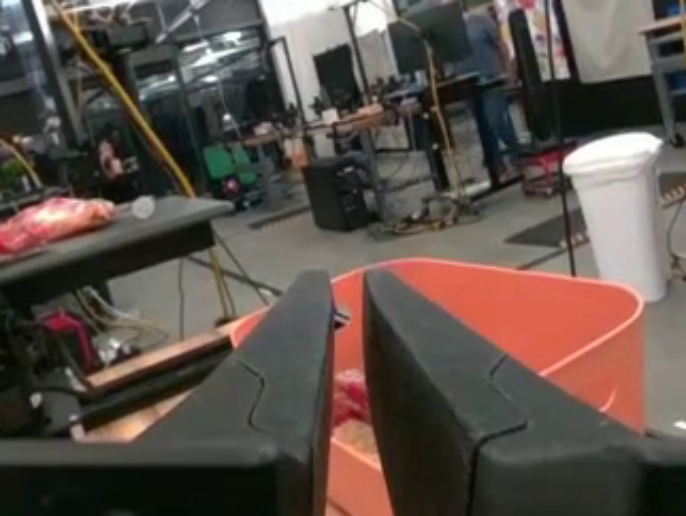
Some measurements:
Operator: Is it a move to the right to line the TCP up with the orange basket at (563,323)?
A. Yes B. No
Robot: A. Yes
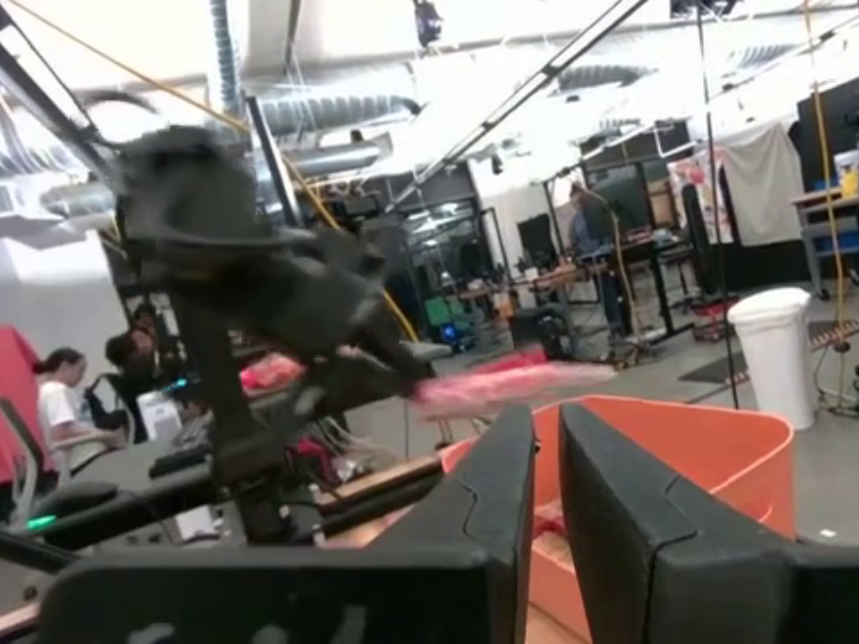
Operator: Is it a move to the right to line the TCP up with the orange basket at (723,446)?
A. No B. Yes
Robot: B. Yes
